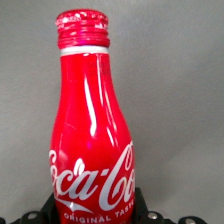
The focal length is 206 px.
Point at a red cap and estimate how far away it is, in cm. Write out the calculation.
Position in the image: (82, 26)
Edge pixels: (57, 30), (108, 28)
Size in pixels = √((108 - 57)² + (30 - 28)²) = 51 px
Actual size ≈ 2.7 cm
Depth = focal length · actual size / size in pixels = 206 · 2.7 / 51 = 10.9 cm
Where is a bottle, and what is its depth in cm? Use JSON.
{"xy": [92, 159], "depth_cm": 10.4}
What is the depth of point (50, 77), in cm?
19.3
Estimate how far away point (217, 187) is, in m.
0.235
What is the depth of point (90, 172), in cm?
10.5
